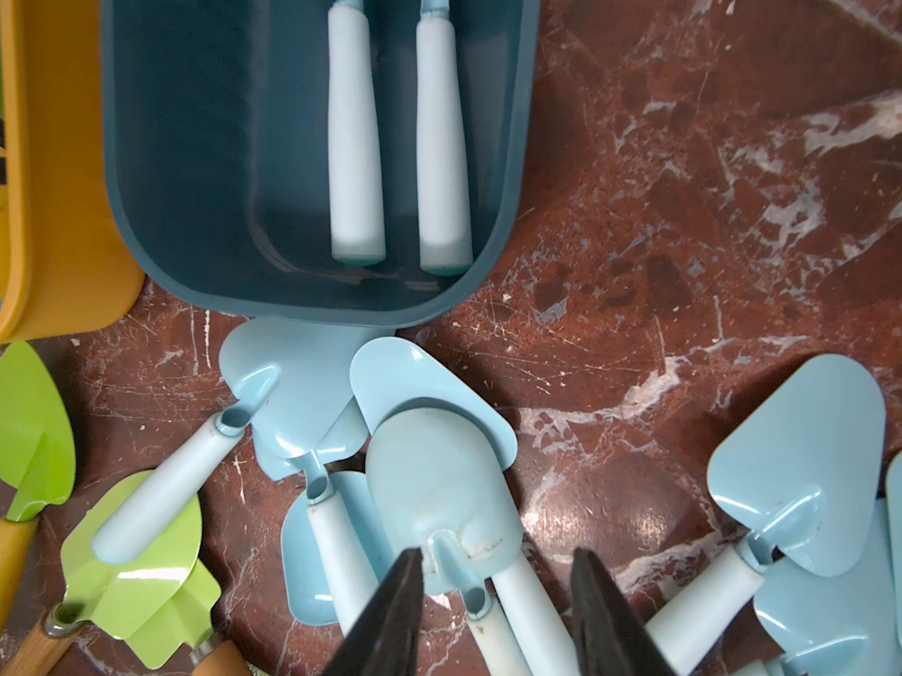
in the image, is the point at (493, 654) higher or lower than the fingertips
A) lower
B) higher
A
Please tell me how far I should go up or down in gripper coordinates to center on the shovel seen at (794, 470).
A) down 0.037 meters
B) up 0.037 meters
A
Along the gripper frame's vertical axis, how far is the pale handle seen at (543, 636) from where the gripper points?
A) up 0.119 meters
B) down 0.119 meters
B
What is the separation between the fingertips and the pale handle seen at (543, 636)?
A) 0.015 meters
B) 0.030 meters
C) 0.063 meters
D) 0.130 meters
D
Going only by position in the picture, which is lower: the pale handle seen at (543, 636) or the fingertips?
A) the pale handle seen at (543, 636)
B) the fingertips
A
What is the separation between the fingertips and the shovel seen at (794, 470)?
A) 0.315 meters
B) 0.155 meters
B
